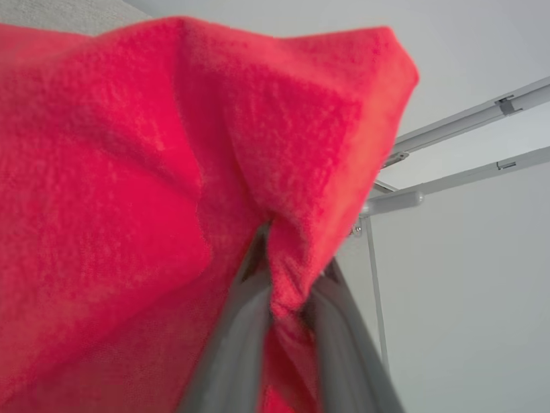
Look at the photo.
In camera coordinates, the surface at [388, 229] has a depth of 99 centimeters.
Measured from the camera, the surface at [547, 354] is 67 centimeters away.
The surface at [94, 3] and the surface at [424, 225] sit about 91 centimeters from each other.
Of the surface at [94, 3] and the surface at [424, 225], nearest the camera position is the surface at [94, 3].
The difference in camera distance, the surface at [396, 233] minus the surface at [27, 164], is 84 centimeters.
The surface at [61, 299] lies at roughly 12 centimeters from the camera.
